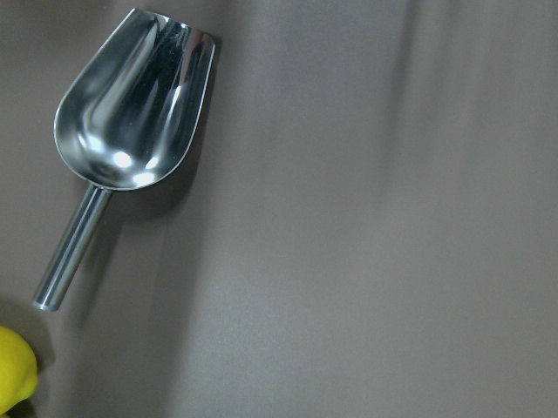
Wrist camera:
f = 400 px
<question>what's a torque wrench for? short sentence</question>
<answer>It tightens bolts or nuts to a set torque.</answer>
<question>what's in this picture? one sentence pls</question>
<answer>A shiny metal scoop lies on a plain grey surface, with a rounded yellow object partly cut off at the lower left edge.</answer>
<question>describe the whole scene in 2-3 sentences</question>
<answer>The view looks down on a mostly empty, smooth grey surface with soft shadows. A shiny metal scoop lies in the upper left, its handle pointing toward the lower left. Part of a rounded yellow object shows at the left edge near the bottom.</answer>
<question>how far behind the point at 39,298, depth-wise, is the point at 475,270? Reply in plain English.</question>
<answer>The extra depth of the point at 475,270 over the point at 39,298 is 6.7 centimeters.</answer>
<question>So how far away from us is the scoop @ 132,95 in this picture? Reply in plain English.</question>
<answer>In camera coordinates, the scoop @ 132,95 has a depth of 30.2 centimeters.</answer>
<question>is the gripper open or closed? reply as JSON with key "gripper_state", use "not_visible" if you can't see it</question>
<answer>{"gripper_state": "not_visible"}</answer>
